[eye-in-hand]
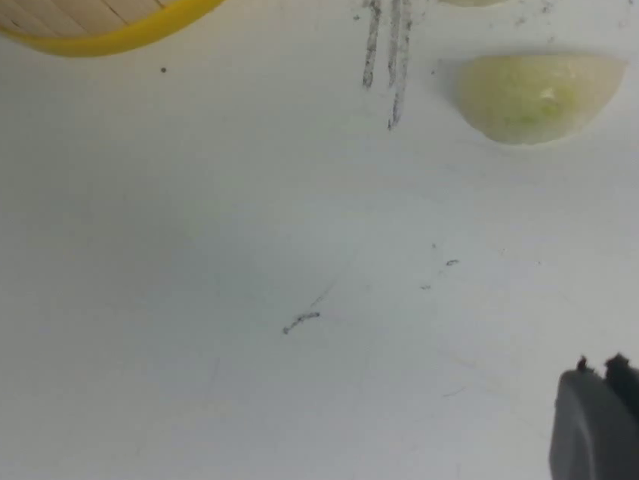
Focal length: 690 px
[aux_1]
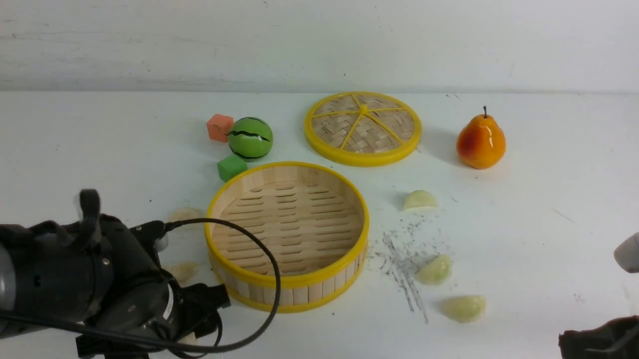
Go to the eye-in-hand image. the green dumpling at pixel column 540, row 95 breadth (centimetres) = 3.0
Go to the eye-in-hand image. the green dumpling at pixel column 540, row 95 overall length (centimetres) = 5.3
